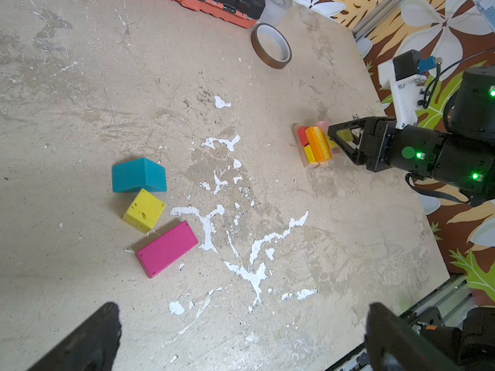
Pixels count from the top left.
The range from the camera to the magenta slab at <171, 246> is 269 millimetres.
The range from the camera to the teal block at <136, 175> is 268 millimetres.
The range from the camera to the yellow-green cube at <146, 209> is 254 millimetres.
